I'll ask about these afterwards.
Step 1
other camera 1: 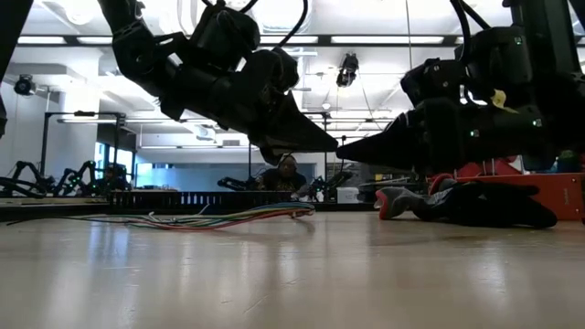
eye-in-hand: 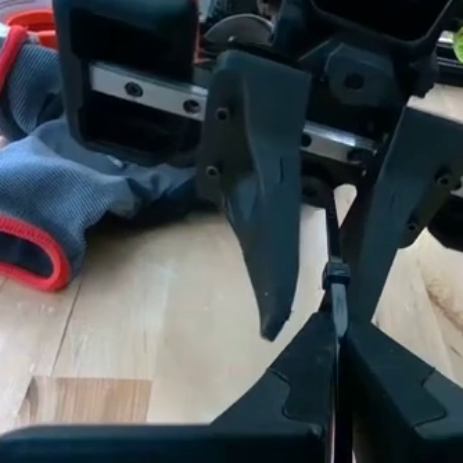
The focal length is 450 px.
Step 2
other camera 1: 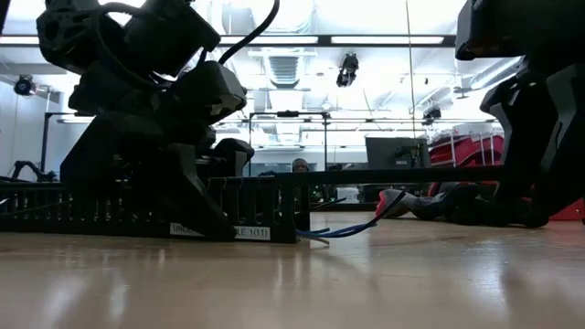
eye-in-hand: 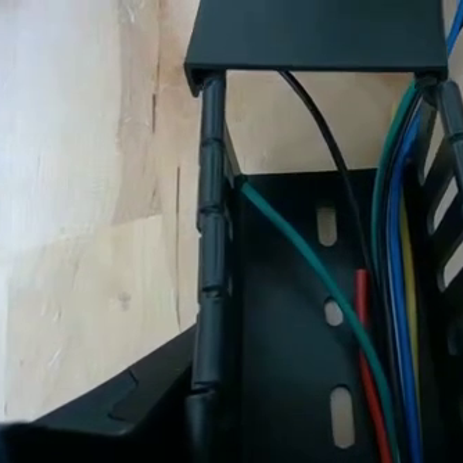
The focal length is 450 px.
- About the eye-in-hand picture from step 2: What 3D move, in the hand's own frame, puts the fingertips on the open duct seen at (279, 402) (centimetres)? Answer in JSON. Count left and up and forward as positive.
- {"left_cm": 1.4, "up_cm": -1.1, "forward_cm": -1.2}
